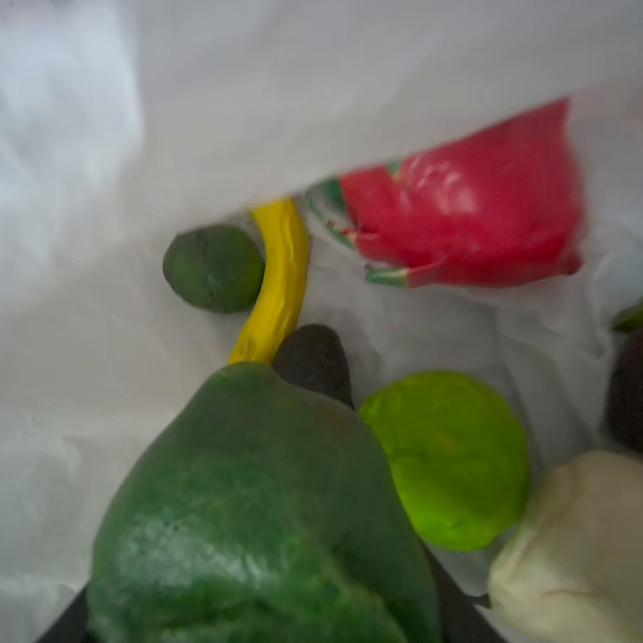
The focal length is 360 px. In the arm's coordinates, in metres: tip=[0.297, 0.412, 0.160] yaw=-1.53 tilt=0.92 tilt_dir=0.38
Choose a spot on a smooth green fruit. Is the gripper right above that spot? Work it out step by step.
Smooth green fruit: at (211, 260)
Spot straight below the gripper: (332, 502)
Error right in the picture ≈ -0.067 m
Error up in the picture ≈ 0.126 m
Picture right, in the arm's axes = (cos(yaw), sin(yaw)) = (cos(-1.53), sin(-1.53)) = (0.041, -0.999)
Picture up, in the arm's axes = (-sin(yaw), cos(yaw)) = (0.999, 0.041)
Move = error right × picture right + error up × picture up = -0.067 × (0.041, -0.999) + 0.126 × (0.999, 0.041) = (0.123, 0.072) m
Target = tip + move = (0.297, 0.412) + (0.123, 0.072) = (0.420, 0.484) m
Length of the move = √(0.123² + 0.072²) = 0.143 m
Lined up (within 0.02 m)? 0.143 ≥ 0.02, so no
